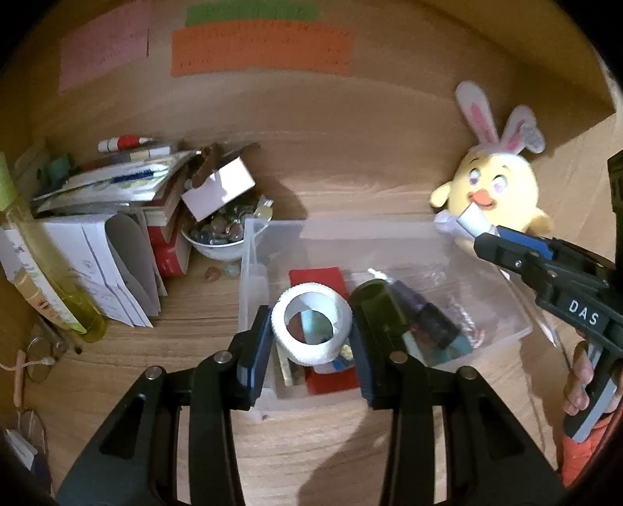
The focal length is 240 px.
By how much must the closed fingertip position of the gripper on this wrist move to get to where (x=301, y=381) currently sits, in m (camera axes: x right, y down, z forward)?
(-0.008, 0.078, 0.056)

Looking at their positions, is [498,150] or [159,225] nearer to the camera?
[159,225]

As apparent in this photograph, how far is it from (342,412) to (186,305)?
189 mm

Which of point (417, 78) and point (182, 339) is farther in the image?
point (417, 78)

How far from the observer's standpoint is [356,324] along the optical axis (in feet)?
0.331

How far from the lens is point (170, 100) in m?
0.199

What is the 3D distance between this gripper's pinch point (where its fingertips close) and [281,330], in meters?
0.029

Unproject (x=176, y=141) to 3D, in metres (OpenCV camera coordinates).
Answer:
(-0.158, -0.130, 0.226)

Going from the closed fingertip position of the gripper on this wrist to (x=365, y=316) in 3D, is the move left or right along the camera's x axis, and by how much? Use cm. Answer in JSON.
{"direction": "right", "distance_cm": 2.6}

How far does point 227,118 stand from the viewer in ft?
0.774

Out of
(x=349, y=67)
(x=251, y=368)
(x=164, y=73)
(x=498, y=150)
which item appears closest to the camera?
(x=251, y=368)

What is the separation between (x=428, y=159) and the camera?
0.330 m

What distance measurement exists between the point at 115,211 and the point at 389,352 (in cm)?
19.8

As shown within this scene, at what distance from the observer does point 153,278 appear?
205mm

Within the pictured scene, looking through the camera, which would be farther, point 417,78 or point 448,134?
point 448,134

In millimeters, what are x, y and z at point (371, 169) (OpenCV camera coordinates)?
(88, -120, 327)

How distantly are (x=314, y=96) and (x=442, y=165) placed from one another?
0.800ft

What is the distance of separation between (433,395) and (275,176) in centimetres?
29.6

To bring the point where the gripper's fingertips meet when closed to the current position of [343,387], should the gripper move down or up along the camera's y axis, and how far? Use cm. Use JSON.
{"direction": "down", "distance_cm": 6.5}

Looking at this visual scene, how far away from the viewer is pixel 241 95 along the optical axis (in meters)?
0.222

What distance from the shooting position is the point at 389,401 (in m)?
0.065

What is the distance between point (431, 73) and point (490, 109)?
13.3 centimetres

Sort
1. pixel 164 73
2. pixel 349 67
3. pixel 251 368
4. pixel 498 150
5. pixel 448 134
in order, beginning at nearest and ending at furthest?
1. pixel 251 368
2. pixel 164 73
3. pixel 349 67
4. pixel 498 150
5. pixel 448 134

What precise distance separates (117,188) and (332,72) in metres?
0.256

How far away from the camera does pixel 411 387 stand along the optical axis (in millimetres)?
61

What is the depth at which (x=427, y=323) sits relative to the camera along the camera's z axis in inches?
7.72

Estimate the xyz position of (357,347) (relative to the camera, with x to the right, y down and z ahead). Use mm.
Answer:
(19, 40, 94)
